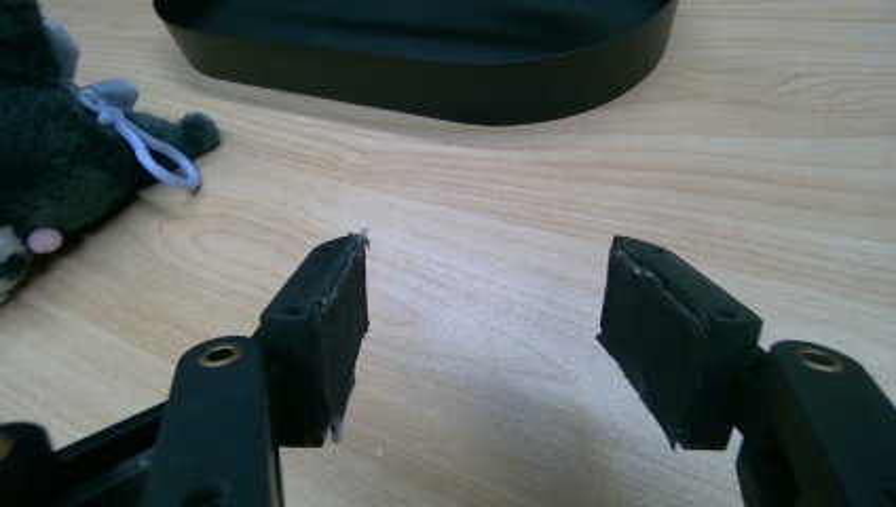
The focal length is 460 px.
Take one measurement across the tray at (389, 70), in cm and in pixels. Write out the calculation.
Actual span ≈ 24.2 cm
Opposite edges: (191, 62), (656, 62)
Span in the image = 656 − 191 = 465 px
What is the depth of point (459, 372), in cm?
13.6
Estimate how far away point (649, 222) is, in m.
0.157
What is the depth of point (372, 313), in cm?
15.2
